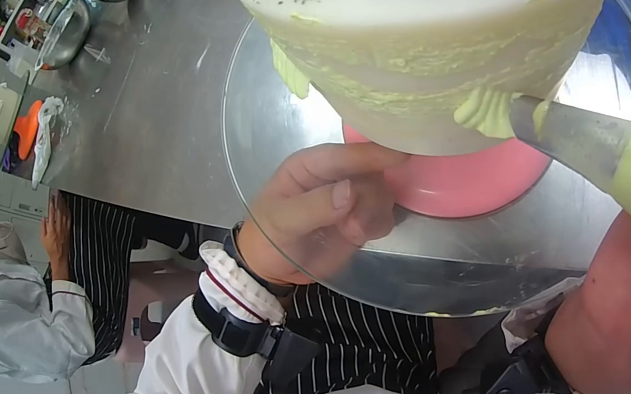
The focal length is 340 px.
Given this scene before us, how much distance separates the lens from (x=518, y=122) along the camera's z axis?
0.099 metres

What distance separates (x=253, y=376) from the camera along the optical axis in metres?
0.282

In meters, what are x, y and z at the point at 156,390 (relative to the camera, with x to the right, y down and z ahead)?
(-0.156, 0.170, 0.251)

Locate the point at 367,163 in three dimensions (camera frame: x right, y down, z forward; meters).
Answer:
(0.028, -0.018, 0.184)

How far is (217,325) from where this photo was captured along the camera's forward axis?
25.8 cm

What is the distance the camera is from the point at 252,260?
9.73 inches

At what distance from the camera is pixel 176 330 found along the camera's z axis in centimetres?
27.0

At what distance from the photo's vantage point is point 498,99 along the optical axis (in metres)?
0.097

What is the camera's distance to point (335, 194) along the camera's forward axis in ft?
0.598

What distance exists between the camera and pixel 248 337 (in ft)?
0.836

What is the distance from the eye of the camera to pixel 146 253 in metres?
1.507
